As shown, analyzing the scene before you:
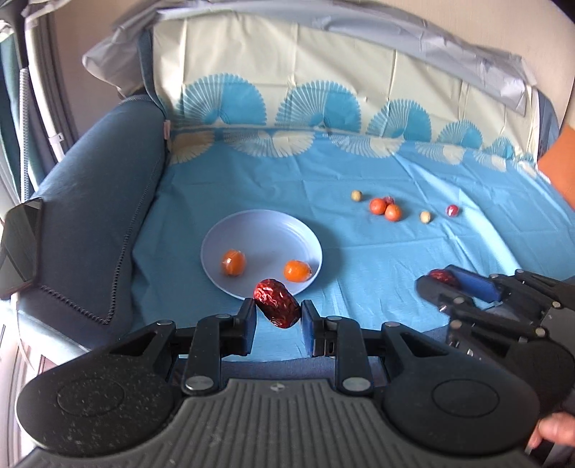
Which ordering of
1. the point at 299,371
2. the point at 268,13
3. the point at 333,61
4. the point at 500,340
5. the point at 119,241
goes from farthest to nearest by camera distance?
the point at 333,61
the point at 268,13
the point at 119,241
the point at 299,371
the point at 500,340

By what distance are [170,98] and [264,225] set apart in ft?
1.578

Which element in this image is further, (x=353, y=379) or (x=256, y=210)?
(x=256, y=210)

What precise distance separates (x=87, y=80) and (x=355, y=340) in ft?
3.741

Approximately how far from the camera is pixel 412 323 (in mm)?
373

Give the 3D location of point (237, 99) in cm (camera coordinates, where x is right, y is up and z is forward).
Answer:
(-12.0, 39.3, 66.5)

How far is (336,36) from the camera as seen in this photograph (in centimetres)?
58.9

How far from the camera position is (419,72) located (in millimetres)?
662

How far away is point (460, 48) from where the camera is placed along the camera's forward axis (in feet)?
1.960

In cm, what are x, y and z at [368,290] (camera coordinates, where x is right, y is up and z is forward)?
(14.4, -8.1, 41.7)

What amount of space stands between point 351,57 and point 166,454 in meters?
0.860

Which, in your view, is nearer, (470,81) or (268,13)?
(268,13)

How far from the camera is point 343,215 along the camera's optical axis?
0.543m

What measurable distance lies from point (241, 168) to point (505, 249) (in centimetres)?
67.4

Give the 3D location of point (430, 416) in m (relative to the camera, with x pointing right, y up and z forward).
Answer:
(0.034, -0.039, 0.043)

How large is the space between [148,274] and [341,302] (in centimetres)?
31.0

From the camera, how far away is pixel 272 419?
4.8 cm

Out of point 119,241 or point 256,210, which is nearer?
point 119,241

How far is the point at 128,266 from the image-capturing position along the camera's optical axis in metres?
0.393

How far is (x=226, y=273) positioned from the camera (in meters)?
0.407

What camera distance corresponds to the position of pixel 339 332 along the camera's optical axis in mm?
92

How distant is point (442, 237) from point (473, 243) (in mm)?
90

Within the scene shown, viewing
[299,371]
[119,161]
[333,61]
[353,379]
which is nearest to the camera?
[353,379]
